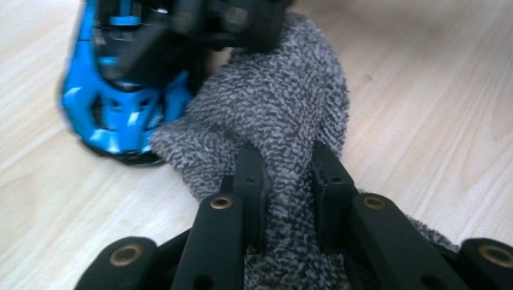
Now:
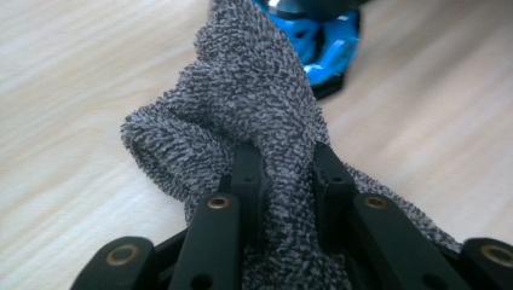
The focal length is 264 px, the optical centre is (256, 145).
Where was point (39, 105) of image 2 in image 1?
out of view
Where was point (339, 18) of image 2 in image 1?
moved
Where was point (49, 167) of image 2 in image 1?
out of view
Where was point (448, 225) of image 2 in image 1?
hidden
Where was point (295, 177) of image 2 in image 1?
moved
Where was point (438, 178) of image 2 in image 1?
hidden
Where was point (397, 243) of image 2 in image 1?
on the gripper
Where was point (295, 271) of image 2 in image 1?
moved
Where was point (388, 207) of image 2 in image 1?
on the gripper
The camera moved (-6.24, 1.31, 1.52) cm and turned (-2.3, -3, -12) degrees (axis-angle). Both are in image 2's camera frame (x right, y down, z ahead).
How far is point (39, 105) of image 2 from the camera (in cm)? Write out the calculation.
Match in image 1: out of view, so can't triangulate
Estimated depth ≈ 12.4 cm
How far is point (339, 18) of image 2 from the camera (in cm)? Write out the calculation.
Match in image 1: it moved, so can't triangulate
Estimated depth ≈ 11.1 cm
